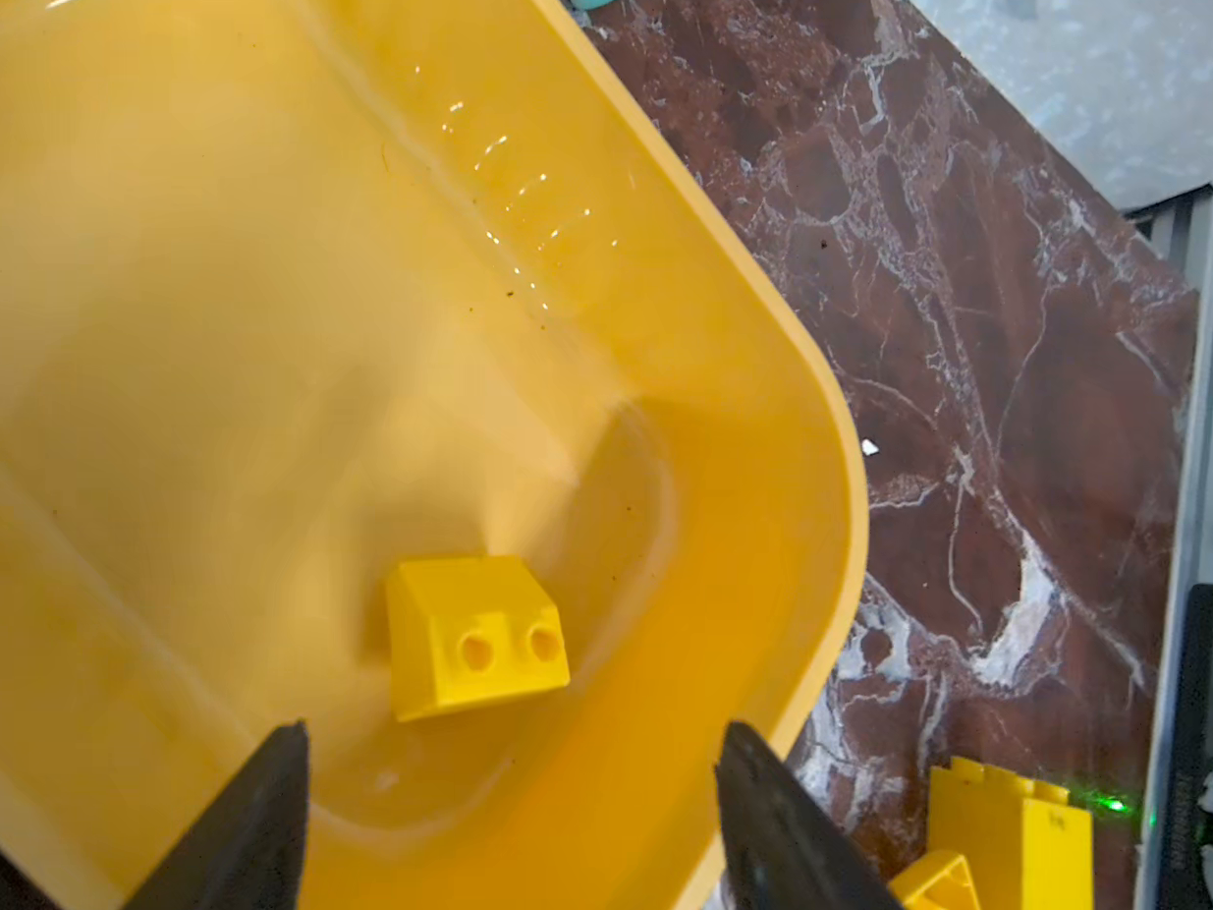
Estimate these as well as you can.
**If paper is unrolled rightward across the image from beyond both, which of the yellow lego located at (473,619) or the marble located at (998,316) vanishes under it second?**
the marble

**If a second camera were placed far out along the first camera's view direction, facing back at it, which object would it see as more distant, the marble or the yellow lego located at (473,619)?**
the yellow lego

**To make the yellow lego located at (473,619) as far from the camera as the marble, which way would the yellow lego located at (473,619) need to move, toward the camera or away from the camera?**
away from the camera

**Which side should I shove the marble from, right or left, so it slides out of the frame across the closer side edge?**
left

